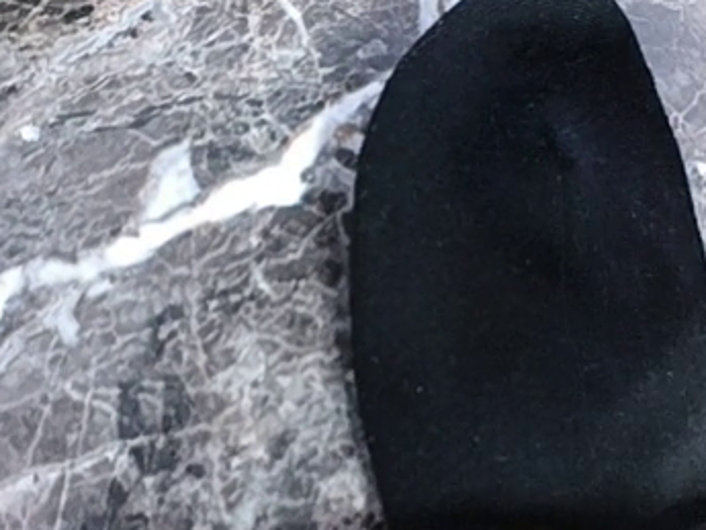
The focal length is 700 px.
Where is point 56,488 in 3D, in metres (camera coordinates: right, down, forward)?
(-0.042, 0.031, 0.089)

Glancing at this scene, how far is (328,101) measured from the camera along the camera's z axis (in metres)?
0.117

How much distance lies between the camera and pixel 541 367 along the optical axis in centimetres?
11.2

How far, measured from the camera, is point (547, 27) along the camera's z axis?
0.134 m

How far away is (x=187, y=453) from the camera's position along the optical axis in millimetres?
96

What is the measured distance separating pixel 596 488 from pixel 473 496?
0.023m

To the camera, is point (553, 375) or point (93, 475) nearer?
point (93, 475)

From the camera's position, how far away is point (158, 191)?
0.105m

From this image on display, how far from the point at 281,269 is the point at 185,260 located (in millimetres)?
15

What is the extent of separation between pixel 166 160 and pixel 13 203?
0.98 inches

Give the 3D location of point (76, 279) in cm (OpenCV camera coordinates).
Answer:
(-4.1, 0.2, 9.8)

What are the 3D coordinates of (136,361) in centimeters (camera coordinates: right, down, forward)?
(-3.1, 1.4, 9.7)

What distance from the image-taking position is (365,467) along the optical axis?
0.335 ft

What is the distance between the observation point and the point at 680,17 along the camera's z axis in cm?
15.3

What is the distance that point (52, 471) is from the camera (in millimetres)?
89

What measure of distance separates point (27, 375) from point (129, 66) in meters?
0.052

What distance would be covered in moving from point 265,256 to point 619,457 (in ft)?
0.223

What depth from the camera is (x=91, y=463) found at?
0.091m

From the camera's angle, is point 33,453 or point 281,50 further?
point 281,50

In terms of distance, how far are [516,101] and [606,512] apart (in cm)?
7.5

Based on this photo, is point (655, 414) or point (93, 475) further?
point (655, 414)
